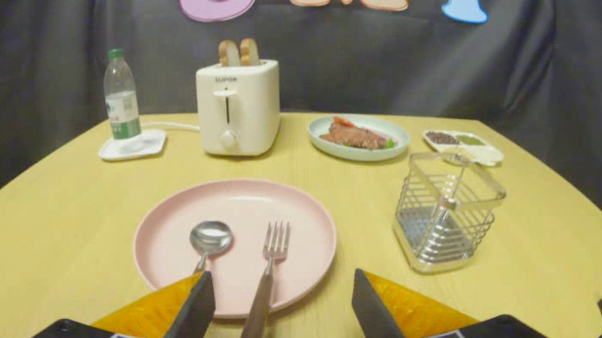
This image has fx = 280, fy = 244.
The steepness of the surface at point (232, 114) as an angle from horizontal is 88 degrees.
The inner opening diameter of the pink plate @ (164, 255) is 0.196 m.
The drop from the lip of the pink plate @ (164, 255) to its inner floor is 0.025 m.
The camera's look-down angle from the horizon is 29 degrees.
